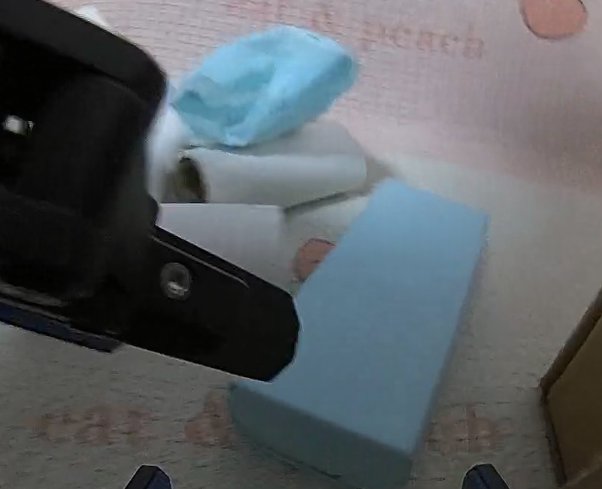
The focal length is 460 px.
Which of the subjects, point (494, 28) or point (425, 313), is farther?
point (494, 28)

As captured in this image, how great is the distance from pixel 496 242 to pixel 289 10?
266 mm

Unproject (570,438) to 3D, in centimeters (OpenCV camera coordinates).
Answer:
(10.2, 6.8, 14.0)

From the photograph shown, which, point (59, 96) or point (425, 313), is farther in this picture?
point (425, 313)

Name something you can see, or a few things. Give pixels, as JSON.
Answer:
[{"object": "tubes", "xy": [281, 170]}, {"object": "cartoon-printed cloth", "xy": [10, 478]}]

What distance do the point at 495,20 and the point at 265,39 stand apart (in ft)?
0.915

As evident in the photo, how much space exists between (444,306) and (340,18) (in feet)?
1.005

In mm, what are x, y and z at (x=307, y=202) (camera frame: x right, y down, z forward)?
(4, -24, 260)

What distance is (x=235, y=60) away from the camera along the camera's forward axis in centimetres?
21.9

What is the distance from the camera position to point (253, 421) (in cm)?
13.5

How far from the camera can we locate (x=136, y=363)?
16.2 cm

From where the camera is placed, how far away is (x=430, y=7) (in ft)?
1.238

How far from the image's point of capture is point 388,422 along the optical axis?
0.126 metres

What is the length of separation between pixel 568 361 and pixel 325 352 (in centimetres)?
9.9

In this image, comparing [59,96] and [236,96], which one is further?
[236,96]

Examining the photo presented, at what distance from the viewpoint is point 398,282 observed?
0.591 feet

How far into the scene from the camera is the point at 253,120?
21.8 centimetres

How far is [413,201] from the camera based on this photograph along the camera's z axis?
0.240 metres
